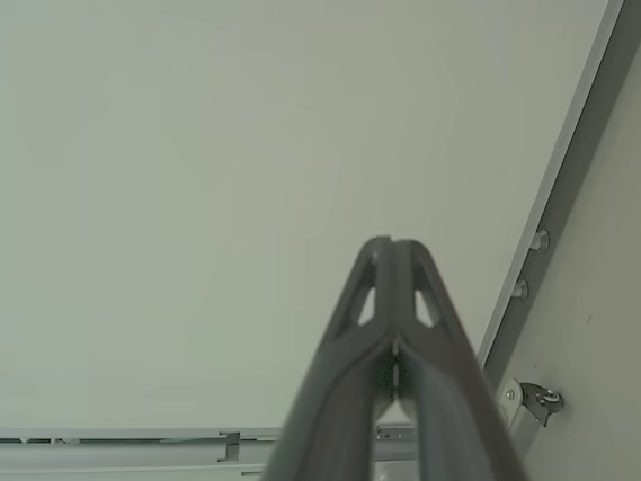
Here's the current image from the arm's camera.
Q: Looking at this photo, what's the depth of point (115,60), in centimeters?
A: 61.0 centimeters
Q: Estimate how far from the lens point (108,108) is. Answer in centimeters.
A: 63.7 centimeters
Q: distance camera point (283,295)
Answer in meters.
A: 0.796 meters
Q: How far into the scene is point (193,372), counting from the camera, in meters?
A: 0.852 meters
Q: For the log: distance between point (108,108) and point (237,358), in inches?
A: 15.8 inches
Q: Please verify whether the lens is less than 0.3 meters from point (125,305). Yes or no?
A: no
